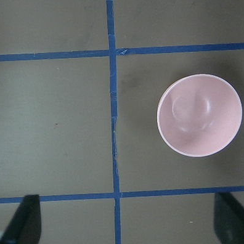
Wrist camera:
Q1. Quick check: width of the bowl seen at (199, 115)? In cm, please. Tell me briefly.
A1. The bowl seen at (199, 115) is approximately 11.7 centimetres in width.

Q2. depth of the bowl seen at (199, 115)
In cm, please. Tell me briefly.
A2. Measured from the camera, the bowl seen at (199, 115) is 45.1 centimetres away.

